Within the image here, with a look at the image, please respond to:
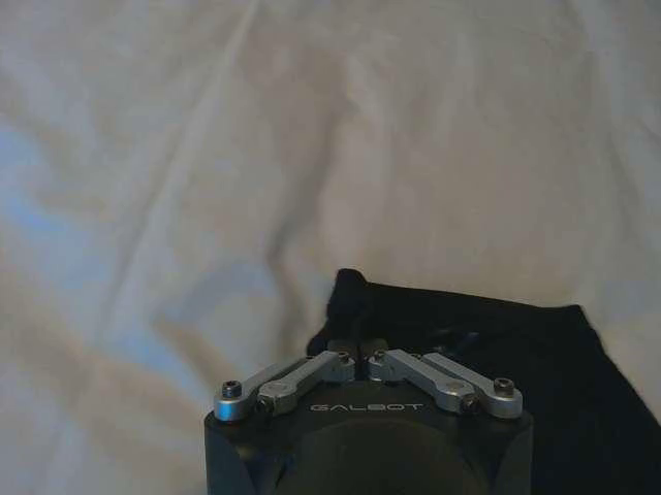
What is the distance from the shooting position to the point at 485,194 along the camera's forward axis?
32.4 centimetres

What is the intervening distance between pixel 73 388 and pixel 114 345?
0.080ft

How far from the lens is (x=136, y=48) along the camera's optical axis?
0.980 ft

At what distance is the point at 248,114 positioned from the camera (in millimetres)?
289

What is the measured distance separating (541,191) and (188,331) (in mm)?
300

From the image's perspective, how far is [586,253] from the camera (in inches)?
12.77

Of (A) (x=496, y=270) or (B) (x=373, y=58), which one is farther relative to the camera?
(B) (x=373, y=58)

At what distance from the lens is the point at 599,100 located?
1.414 ft

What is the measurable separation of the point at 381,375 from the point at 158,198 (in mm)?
166

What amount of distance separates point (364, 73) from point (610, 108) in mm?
278

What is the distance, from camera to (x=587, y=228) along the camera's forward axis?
1.106ft

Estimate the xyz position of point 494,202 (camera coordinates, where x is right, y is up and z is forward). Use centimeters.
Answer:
(13.0, 3.9, 32.2)

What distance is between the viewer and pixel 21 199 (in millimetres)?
227

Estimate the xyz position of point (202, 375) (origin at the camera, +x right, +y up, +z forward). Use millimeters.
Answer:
(-65, -63, 205)

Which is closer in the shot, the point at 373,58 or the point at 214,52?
the point at 214,52

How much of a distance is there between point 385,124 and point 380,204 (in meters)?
0.082

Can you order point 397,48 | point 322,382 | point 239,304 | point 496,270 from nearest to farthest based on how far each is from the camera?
point 322,382, point 239,304, point 496,270, point 397,48

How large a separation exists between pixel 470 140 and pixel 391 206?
114 mm

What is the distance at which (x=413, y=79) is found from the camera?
37.1 cm

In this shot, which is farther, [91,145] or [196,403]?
[91,145]

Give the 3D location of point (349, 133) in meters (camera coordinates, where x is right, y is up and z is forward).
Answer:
(0.015, 0.091, 0.316)

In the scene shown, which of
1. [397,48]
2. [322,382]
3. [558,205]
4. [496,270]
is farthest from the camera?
[397,48]

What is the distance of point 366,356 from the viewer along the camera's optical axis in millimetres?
180
